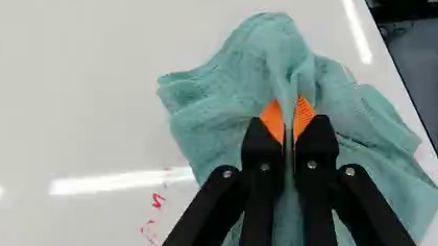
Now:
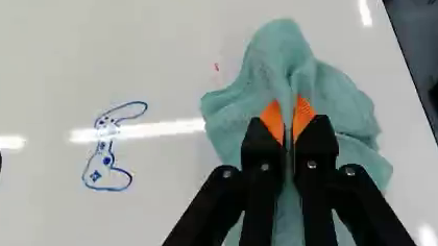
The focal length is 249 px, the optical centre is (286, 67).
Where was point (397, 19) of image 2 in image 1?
[398, 59]
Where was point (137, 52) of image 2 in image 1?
[38, 176]
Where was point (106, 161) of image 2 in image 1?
out of view
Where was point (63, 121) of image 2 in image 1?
out of view
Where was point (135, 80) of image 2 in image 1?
[25, 228]
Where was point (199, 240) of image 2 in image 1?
on the gripper
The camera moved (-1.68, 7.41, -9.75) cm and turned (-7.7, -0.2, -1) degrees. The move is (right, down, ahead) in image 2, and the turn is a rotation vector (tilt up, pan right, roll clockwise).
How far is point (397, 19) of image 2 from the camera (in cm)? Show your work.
In image 1: (398, 59)
Lens distortion: small
Corrected for the turn = (398, 59) rotated by (7.7, 0.2, 1) degrees = (401, 27)
Shift in y = 27 - 19 = 8 px, too small to triangulate
Depth ≈ 128.5 cm
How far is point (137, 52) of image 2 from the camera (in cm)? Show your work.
In image 1: (38, 176)
Lens distortion: too large to triangulate
Depth ≈ 29.9 cm
